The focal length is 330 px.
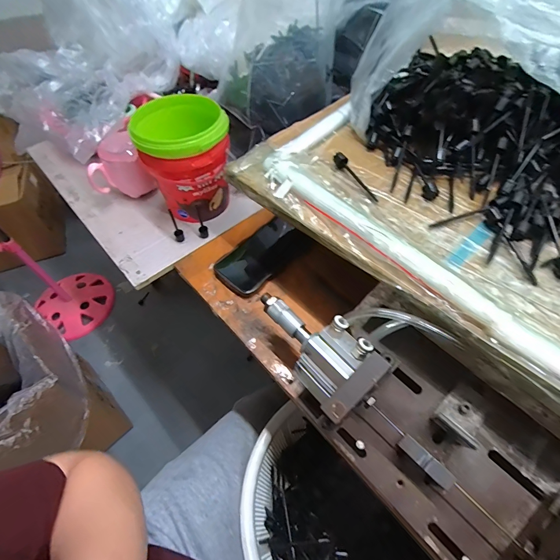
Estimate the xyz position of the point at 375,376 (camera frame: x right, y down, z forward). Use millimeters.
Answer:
(83, 84, 291)

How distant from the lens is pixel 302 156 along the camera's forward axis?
412 millimetres

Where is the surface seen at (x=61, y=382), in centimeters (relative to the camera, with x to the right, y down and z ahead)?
(-46.2, 21.5, 70.4)

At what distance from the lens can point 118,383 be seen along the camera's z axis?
1167mm

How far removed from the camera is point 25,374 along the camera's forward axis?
29.54 inches

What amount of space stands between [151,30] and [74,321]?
1061 millimetres

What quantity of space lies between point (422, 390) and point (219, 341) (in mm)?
941

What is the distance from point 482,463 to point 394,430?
0.255ft

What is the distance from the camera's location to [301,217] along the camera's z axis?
1.214ft

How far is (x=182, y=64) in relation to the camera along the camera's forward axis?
651 millimetres

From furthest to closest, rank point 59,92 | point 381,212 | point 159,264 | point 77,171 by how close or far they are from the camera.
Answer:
point 77,171 > point 59,92 > point 159,264 > point 381,212

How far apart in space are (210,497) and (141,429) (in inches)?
29.09

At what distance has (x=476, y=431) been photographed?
1.028 feet

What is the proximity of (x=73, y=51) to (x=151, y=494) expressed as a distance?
79.2cm

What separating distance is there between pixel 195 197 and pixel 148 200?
138 mm

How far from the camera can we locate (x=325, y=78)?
1.714ft

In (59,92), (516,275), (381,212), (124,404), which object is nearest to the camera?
(516,275)

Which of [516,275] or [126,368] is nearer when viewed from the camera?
[516,275]

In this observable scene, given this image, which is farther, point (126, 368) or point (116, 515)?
point (126, 368)

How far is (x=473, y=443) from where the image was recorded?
273 millimetres

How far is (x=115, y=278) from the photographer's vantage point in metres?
1.569

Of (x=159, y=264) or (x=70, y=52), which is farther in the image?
(x=70, y=52)

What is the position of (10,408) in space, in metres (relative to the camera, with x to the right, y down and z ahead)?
(-0.522, 0.250, 0.647)
